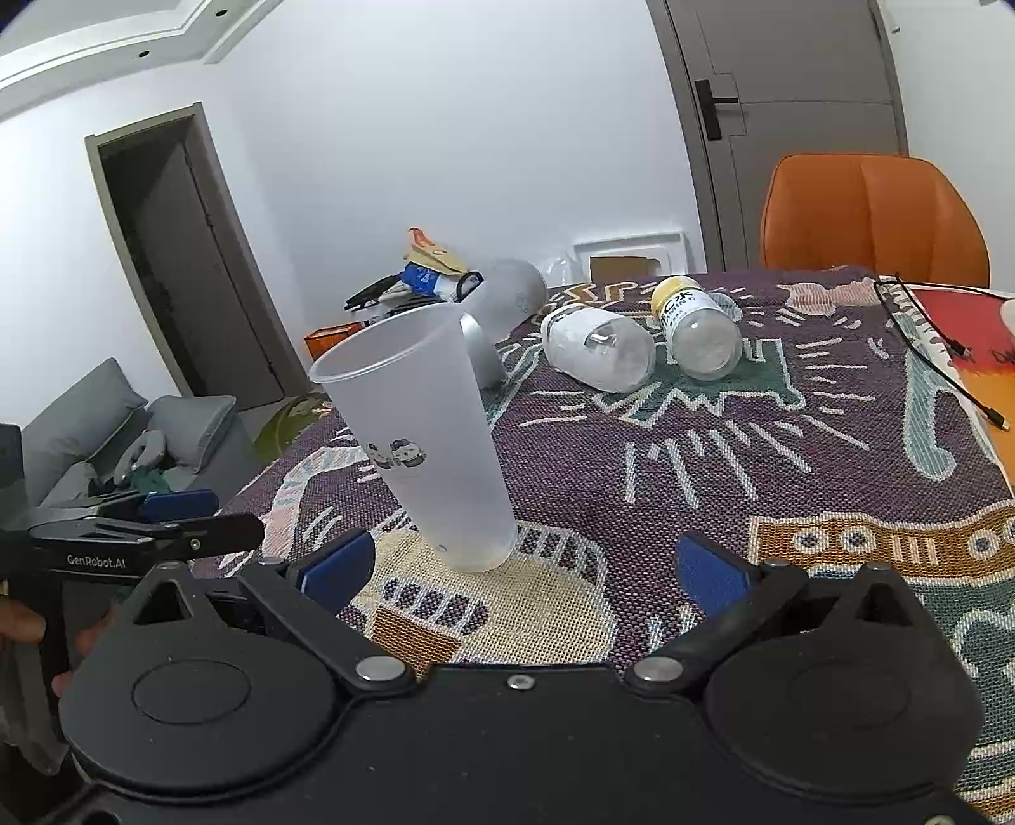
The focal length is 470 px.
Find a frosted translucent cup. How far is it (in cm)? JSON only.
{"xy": [399, 379], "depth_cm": 20.7}
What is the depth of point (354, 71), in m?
1.642
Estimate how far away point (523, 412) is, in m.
0.429
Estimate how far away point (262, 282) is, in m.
2.457
